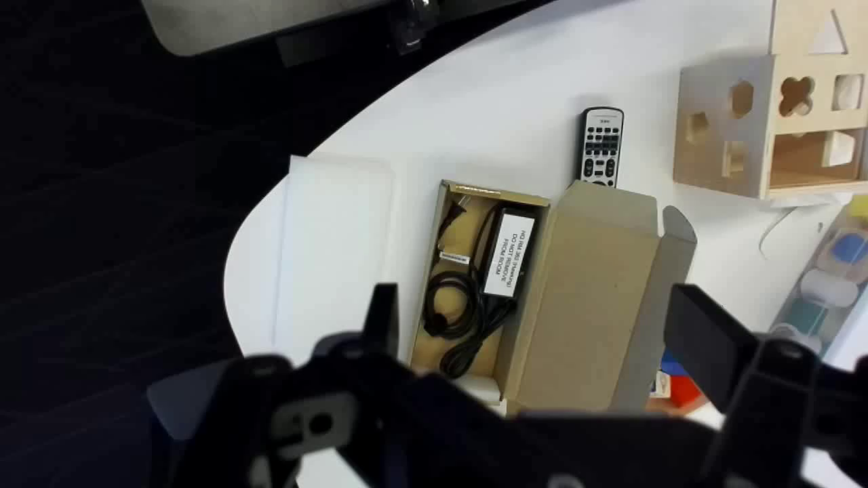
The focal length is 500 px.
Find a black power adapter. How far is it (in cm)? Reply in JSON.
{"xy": [508, 255], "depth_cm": 58.9}
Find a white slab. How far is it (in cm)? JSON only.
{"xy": [335, 250], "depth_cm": 58.5}
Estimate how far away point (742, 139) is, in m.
0.519
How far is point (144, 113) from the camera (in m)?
1.204
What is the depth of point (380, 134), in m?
0.563
